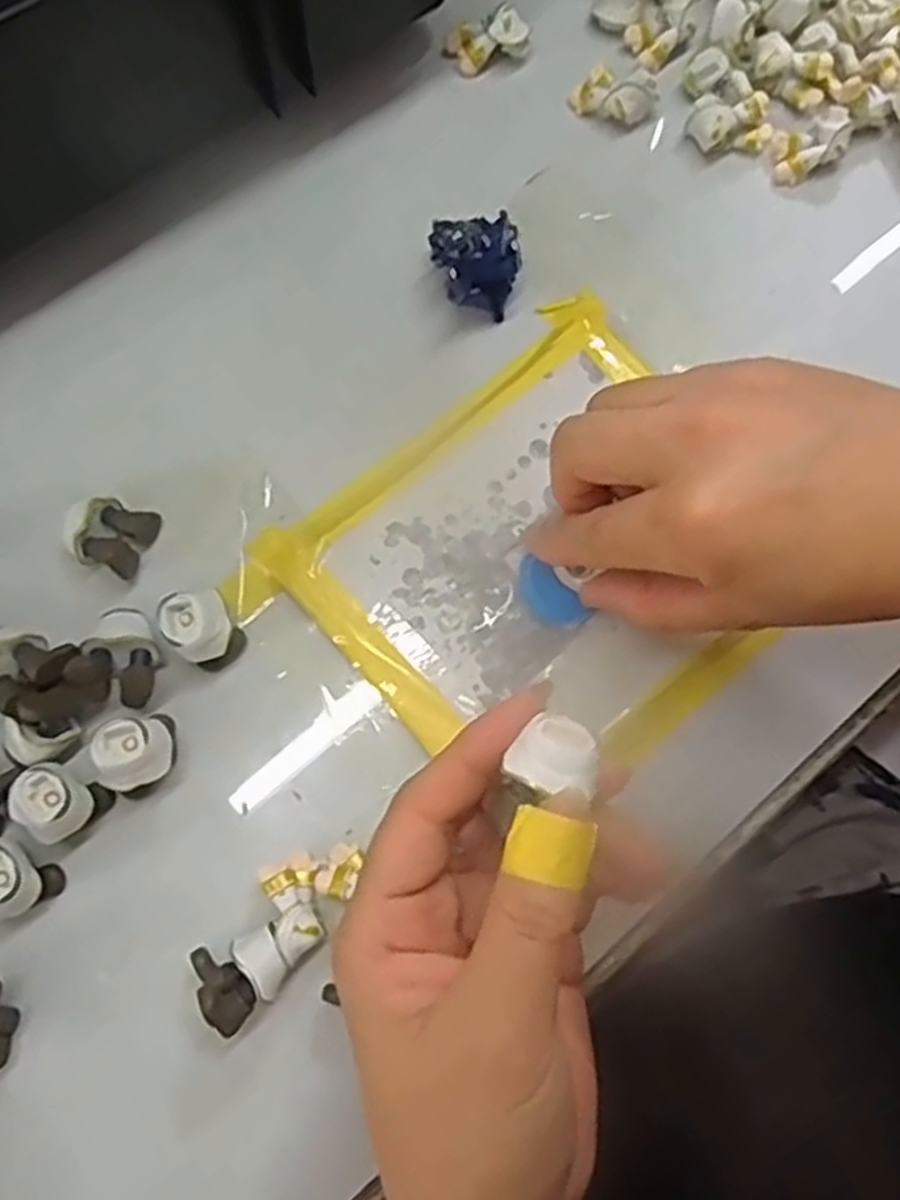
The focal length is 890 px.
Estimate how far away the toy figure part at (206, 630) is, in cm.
28.2
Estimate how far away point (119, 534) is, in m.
0.283
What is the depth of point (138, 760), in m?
0.264
